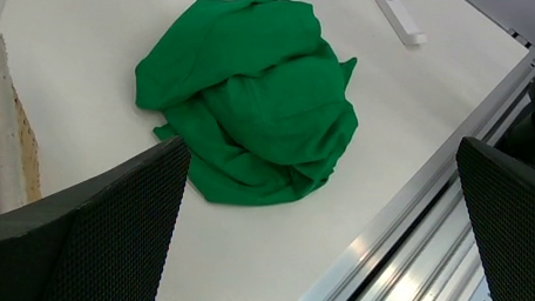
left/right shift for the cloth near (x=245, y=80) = left 3.6 inches
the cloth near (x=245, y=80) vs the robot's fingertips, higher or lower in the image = higher
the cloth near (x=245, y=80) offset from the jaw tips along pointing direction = 9.9 inches
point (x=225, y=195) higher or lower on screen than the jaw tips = lower
